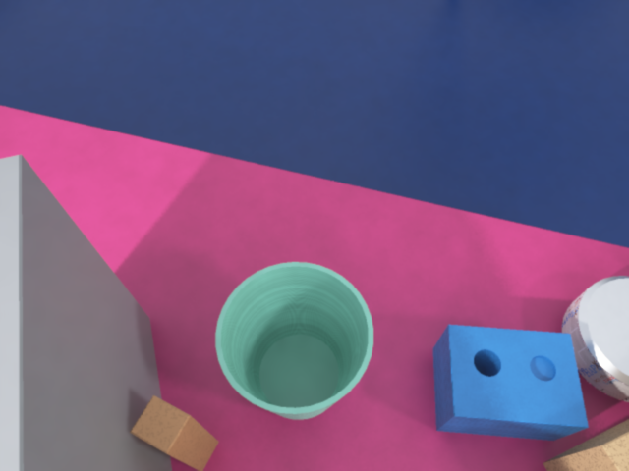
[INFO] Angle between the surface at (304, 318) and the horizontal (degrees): 81
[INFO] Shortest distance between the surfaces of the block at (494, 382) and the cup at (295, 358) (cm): 6
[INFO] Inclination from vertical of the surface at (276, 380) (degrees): 90
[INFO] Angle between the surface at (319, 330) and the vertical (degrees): 9
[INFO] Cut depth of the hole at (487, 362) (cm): 3
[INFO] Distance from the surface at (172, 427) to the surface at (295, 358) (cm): 12
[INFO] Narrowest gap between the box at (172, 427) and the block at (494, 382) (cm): 15
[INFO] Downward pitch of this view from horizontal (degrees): 59
